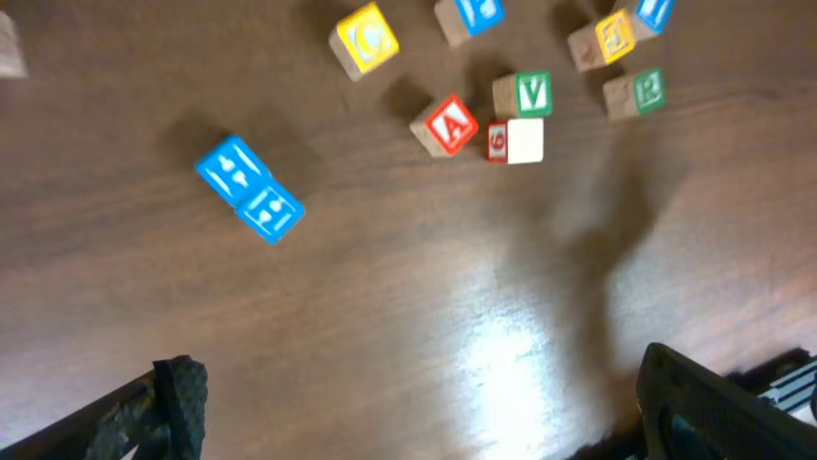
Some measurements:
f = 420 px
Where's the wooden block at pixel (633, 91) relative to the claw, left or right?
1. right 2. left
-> 1
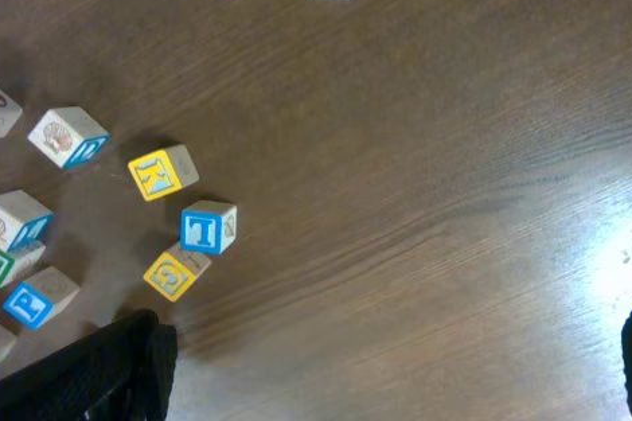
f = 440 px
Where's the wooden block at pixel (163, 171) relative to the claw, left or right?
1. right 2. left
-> 2
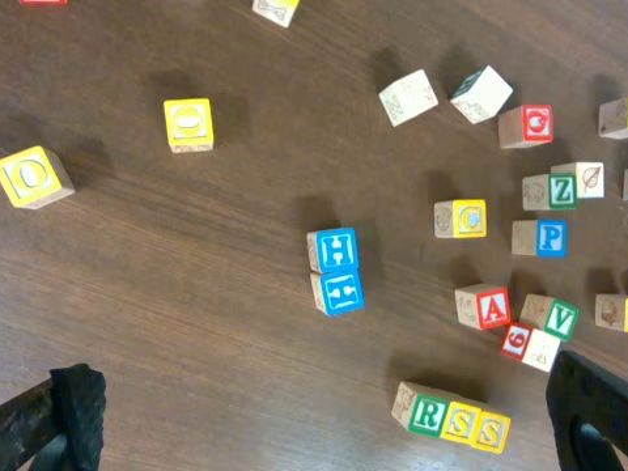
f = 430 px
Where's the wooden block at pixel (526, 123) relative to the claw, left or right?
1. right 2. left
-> 1
